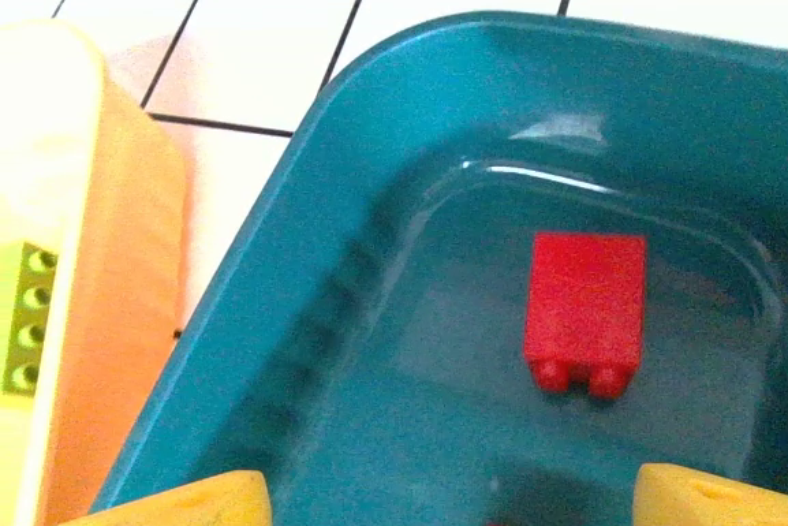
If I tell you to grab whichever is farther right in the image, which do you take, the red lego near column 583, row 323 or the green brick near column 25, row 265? The red lego.
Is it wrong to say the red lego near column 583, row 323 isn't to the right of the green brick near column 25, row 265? Yes.
